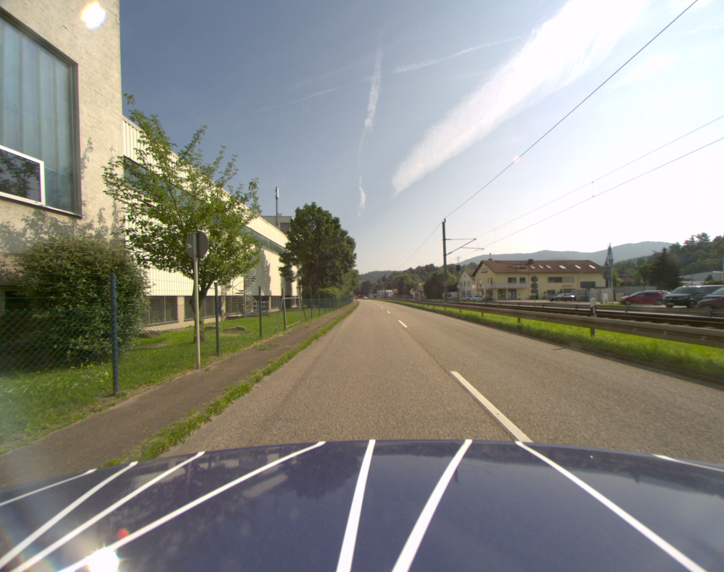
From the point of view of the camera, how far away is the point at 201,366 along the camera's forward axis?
6504 mm

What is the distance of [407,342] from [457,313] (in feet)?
43.6

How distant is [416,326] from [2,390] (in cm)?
1348

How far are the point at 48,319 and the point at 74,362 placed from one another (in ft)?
3.12

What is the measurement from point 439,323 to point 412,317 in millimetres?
4619

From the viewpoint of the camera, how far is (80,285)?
584 centimetres

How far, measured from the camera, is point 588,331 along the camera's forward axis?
7.45 metres

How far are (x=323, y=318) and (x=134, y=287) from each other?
1406 centimetres

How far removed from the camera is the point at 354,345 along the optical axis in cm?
959

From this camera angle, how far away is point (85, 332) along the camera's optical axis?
585 cm

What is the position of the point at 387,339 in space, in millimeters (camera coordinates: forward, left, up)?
(10863, -1010, -2056)

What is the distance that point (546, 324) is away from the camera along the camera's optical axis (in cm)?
939

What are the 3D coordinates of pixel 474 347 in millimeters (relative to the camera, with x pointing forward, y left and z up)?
(8589, -3515, -1896)

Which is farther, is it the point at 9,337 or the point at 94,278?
the point at 9,337

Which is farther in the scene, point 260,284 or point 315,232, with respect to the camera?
point 315,232

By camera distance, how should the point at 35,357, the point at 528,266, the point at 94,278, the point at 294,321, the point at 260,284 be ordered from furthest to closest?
the point at 528,266 → the point at 260,284 → the point at 294,321 → the point at 35,357 → the point at 94,278

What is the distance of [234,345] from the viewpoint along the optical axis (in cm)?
932

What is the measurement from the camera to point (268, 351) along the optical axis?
337 inches

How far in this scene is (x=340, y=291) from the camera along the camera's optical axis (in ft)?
128

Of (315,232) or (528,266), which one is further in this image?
(528,266)

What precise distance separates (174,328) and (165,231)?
9970 millimetres

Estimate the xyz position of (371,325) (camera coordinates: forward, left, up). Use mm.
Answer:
(15836, -555, -2206)

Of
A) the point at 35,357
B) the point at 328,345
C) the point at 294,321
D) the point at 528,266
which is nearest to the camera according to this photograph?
the point at 35,357
